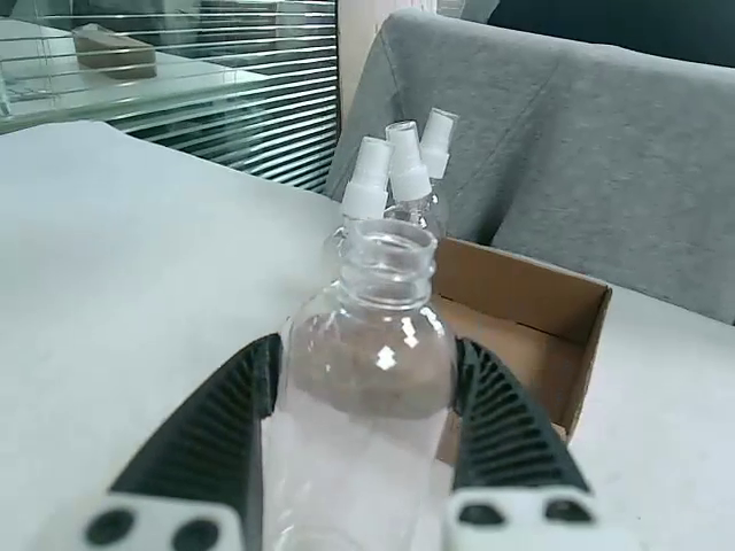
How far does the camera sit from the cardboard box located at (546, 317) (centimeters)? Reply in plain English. The estimated depth of the cardboard box located at (546, 317) from the camera is 37.2 centimeters.
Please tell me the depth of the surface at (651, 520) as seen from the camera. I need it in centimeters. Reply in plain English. The surface at (651, 520) has a depth from the camera of 26.3 centimeters.
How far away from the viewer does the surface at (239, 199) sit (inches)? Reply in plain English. From the lens, the surface at (239, 199) is about 21.6 inches away.
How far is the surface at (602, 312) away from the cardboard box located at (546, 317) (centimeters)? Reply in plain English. The cardboard box located at (546, 317) lies at a distance from the surface at (602, 312) of about 4.9 centimeters.
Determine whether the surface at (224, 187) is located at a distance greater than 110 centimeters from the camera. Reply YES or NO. NO
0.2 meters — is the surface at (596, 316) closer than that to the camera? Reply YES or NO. NO
